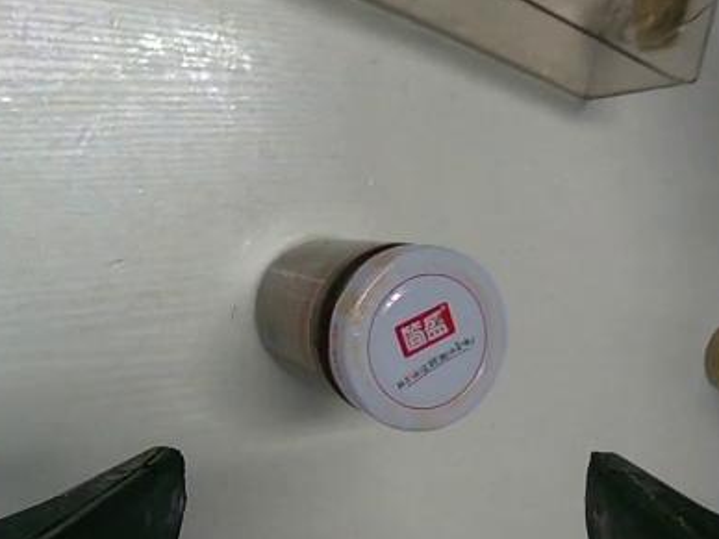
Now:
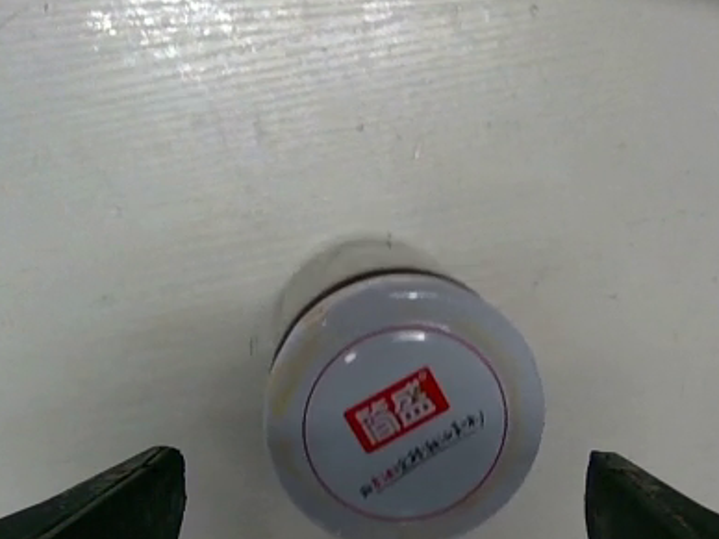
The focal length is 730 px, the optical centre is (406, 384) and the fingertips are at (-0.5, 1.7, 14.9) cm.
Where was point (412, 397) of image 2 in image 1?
[435, 321]
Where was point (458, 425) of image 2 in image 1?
[459, 343]
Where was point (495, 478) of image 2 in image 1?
[475, 385]
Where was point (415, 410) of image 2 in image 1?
[436, 331]
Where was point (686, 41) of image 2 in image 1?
[540, 135]
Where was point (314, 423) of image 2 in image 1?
[375, 333]
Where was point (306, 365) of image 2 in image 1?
[377, 292]
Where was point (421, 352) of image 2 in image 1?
[442, 292]
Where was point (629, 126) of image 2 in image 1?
[505, 185]
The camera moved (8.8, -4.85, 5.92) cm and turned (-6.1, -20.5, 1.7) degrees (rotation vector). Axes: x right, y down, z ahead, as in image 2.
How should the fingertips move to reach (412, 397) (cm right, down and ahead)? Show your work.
Match in image 1: (435, 321)
Lens distortion: small
With the camera's turn undone = (435, 321) rotated by (6.1, 20.5, -1.7) degrees = (712, 227)
Shift in x = 712 - 412 = 300 px
Pixels from centre = 712 - 406 = 306 px
Depth = (focal length * move right - pixels from centre * move ahead) / shift = (730 * 8.8 - 306 * 5.92) / 300 = (6424 - 1811.52) / 300 = 4612.48 / 300 = 15.4 cm
Right of the camera = (x - centre x) * depth / focal length = (412 - 406) * 15.4 / 730 = 0.1 cm
Down from the camera = (y - centre y) * depth / focal length = (397 - 384) * 15.4 / 730 = 0.3 cm
From the fingertips = (right, down, depth) - fingertips = (0.1, 0.3, 15.4) - (-0.5, 1.7, 14.9) = (0.6, -1.4, 0.5) cm
If I closed now, would that point be between the fingertips? maybe
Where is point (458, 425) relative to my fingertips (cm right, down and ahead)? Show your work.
Match in image 1: (459, 343)
Lens distortion: small
With the camera's turn undone = (459, 343) rotated by (6.1, 20.5, -1.7) degrees = (741, 250)
Shift in x = 741 - 458 = 283 px
Pixels from centre = 741 - 406 = 335 px
Depth = (focal length * move right - pixels from centre * move ahead) / shift = (730 * 8.8 - 335 * 5.92) / 283 = (6424 - 1983.2) / 283 = 4440.8 / 283 = 15.7 cm
Right of the camera = (x - centre x) * depth / focal length = (458 - 406) * 15.7 / 730 = 1.1 cm
Down from the camera = (y - centre y) * depth / focal length = (425 - 384) * 15.7 / 730 = 0.9 cm
From the fingertips = (right, down, depth) - fingertips = (1.1, 0.9, 15.7) - (-0.5, 1.7, 14.9) = (1.6, -0.8, 0.8) cm
If I closed now, would that point be between the fingertips? maybe
